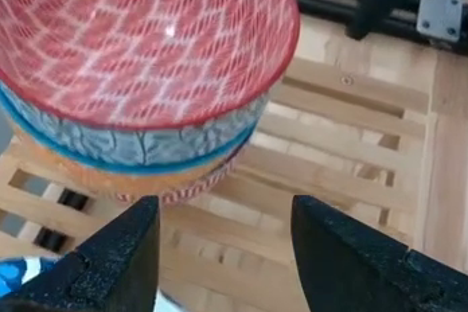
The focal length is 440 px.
How far in front of the tool tip does the bowl at (112, 180) sit along the tool axis, ignoring sideways offset (millimeters)? Number only.

71

